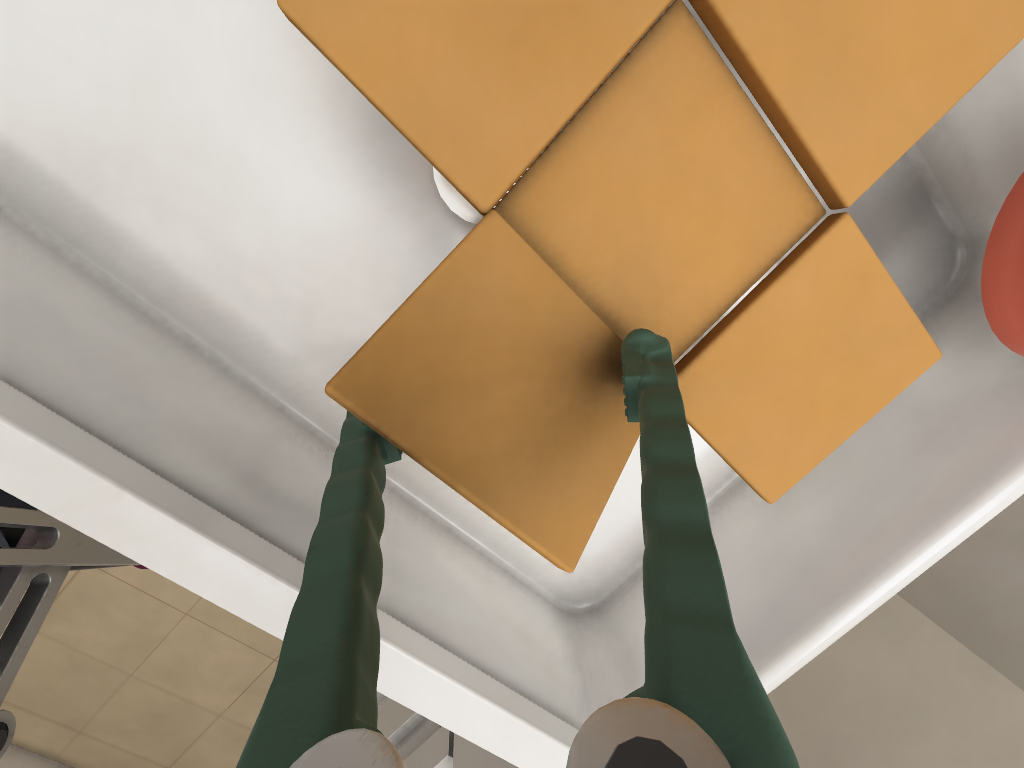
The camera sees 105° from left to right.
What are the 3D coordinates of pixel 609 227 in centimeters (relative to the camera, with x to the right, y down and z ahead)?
(4.2, -6.8, 17.1)

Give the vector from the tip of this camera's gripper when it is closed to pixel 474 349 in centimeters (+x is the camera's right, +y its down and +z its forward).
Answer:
(-1.2, -1.0, -3.1)

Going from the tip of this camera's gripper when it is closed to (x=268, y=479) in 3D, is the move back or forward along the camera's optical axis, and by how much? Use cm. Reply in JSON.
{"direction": "forward", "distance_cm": 5.6}

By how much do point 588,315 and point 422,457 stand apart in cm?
9.1

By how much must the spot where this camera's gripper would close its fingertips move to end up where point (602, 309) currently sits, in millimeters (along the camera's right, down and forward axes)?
(43, -32, 7)

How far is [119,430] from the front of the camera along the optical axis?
186 mm

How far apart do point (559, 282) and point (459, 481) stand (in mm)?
90

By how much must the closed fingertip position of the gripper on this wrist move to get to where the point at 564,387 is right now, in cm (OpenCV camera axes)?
(2.3, 0.4, -1.6)

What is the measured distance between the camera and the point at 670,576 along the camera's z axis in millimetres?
64

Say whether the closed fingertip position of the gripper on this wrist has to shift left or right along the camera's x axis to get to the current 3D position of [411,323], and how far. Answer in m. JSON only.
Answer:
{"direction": "left", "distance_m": 0.032}

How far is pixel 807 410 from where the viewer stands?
194 mm

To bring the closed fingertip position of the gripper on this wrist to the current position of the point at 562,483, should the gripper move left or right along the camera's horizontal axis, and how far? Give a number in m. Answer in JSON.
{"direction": "right", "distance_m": 0.021}

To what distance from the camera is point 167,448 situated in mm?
198

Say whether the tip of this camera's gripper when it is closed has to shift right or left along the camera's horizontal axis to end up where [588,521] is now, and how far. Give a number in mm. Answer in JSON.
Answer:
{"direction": "right", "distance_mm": 31}

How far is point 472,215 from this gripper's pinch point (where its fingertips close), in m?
0.144

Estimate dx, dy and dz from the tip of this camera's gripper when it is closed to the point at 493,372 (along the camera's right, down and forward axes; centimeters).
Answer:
(-0.5, -0.2, -2.9)

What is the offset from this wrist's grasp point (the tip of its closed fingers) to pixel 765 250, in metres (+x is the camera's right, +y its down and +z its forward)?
(0.117, -0.058, 0.007)

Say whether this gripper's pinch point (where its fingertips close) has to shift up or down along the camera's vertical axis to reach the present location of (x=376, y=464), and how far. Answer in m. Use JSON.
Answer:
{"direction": "down", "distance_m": 0.027}

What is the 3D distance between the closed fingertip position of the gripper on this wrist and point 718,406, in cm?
10.2

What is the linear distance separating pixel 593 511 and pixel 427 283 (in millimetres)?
106
